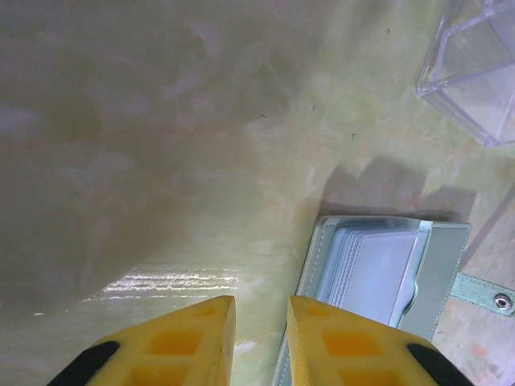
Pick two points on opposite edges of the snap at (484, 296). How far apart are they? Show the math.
Physical size: about 2.0 cm
Endpoints: (481, 306), (489, 282)
Apparent size = sqrt((489 - 481)^2 + (306 - 282)^2) = 25 px
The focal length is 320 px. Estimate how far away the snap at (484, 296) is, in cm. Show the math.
Depth = focal length * physical size / apparent size = 320 * 2.0 / 25 = 25.6 cm
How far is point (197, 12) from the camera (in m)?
0.093
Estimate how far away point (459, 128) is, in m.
0.196
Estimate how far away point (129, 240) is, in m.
0.100
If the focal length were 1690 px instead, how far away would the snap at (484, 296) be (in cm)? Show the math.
Depth = focal length * physical size / apparent size = 1690 * 2.0 / 25 = 135.2 cm
